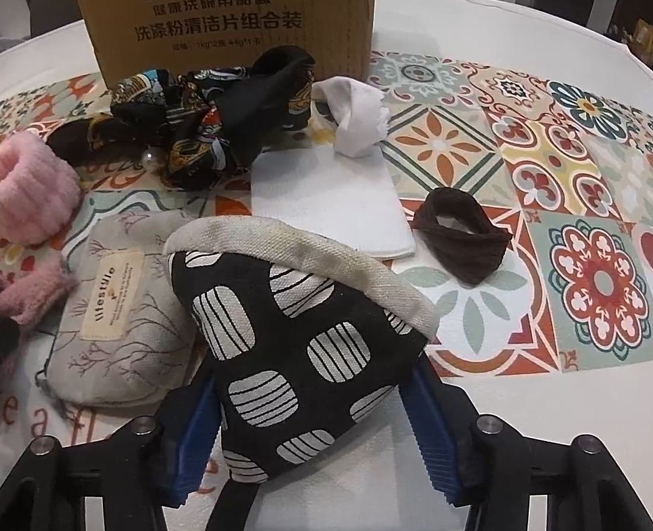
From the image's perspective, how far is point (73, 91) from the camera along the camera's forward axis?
11.22 inches

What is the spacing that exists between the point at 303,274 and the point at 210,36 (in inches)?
8.70

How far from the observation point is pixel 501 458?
6.6cm

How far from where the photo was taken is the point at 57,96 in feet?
0.932

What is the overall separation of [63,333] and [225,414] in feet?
0.337

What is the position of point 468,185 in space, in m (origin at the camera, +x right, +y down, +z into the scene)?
(0.084, -0.047, 0.200)

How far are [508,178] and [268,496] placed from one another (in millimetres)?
216

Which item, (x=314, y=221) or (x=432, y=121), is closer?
(x=314, y=221)

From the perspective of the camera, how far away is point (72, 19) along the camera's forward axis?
1.583 ft

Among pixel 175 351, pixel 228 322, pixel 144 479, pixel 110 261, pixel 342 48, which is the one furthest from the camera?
pixel 342 48

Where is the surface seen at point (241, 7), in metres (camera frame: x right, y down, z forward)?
(-0.057, -0.176, 0.199)

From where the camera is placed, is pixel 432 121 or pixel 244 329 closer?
pixel 244 329

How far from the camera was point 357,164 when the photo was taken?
0.202m

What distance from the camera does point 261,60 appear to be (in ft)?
0.558

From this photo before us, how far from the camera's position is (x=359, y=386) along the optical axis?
106 millimetres

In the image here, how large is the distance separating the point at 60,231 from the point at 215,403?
0.169 metres

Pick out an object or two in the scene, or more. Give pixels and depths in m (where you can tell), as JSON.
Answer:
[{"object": "patterned runner", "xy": [605, 218], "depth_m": 0.190}, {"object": "black spotted pouch", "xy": [303, 354], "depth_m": 0.101}, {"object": "dark patterned scarf", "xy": [215, 123], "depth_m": 0.167}, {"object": "grey linen pouch", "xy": [120, 318], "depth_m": 0.141}, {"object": "white towel", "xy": [333, 200], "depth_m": 0.187}, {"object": "brown band", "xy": [463, 241]}]

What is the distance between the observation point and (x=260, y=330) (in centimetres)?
9.9
